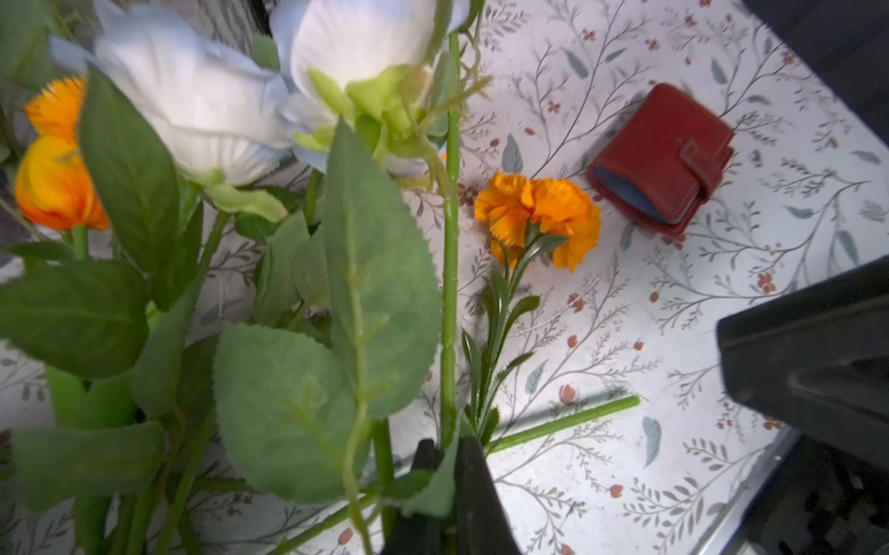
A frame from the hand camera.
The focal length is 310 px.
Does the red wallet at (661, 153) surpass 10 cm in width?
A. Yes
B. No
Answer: B.
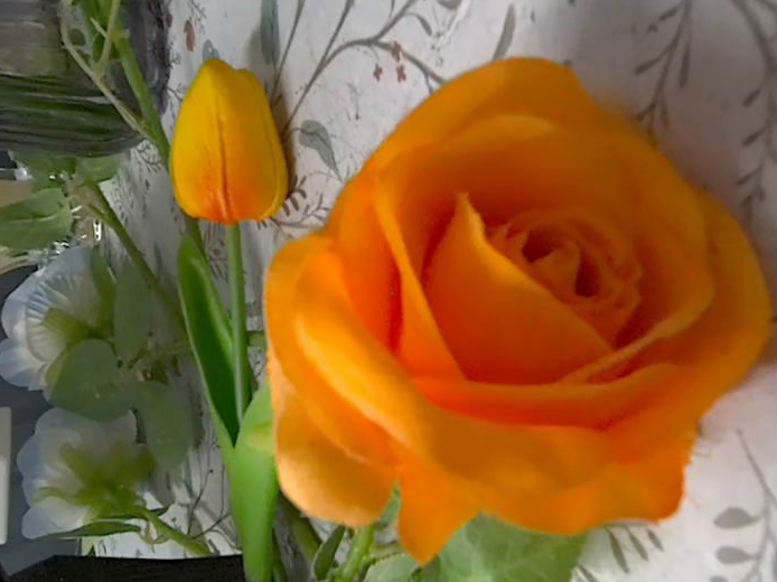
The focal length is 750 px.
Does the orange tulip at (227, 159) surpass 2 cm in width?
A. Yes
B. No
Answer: A.
